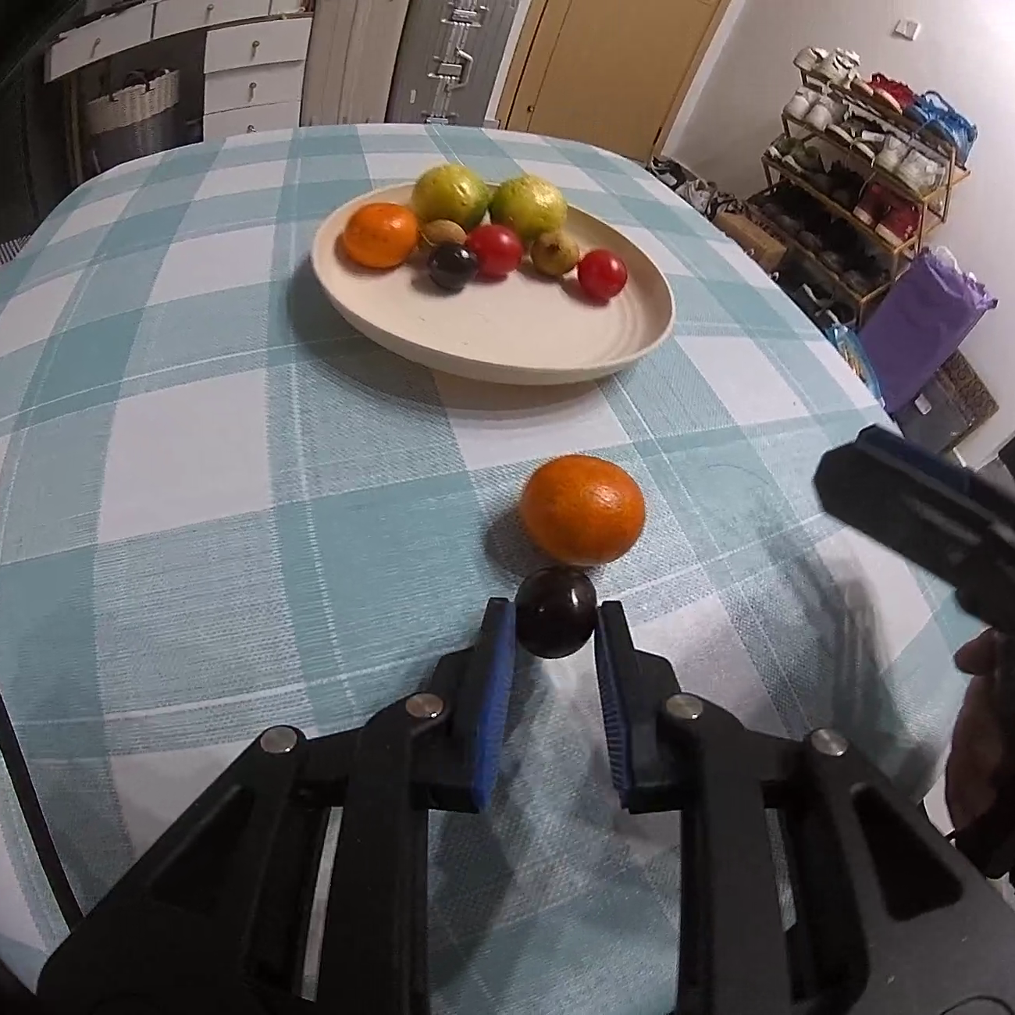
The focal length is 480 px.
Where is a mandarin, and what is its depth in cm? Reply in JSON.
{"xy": [582, 509], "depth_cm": 14.5}
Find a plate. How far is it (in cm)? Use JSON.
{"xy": [521, 329], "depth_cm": 23.2}
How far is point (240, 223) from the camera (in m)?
0.234
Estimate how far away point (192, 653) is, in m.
0.110
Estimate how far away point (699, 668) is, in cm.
16.0
